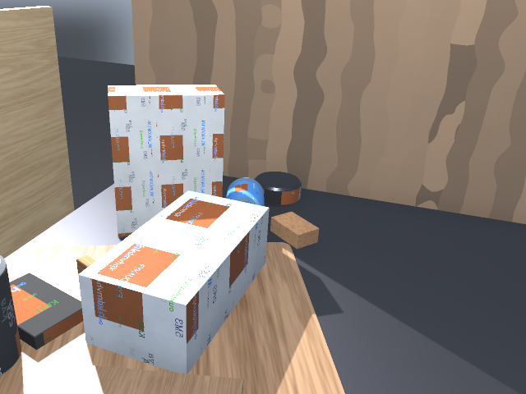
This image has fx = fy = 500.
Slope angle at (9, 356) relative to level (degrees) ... 90
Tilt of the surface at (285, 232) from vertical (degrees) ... 1
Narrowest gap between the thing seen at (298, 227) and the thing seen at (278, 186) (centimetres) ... 6.5
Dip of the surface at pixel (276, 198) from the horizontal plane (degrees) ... 90
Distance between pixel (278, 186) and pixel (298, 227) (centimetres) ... 13.1
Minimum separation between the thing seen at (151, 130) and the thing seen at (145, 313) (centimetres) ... 4.5
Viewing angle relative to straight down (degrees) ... 66
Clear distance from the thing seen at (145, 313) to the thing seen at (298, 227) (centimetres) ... 6.6
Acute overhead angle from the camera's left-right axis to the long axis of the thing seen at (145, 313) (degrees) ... 70
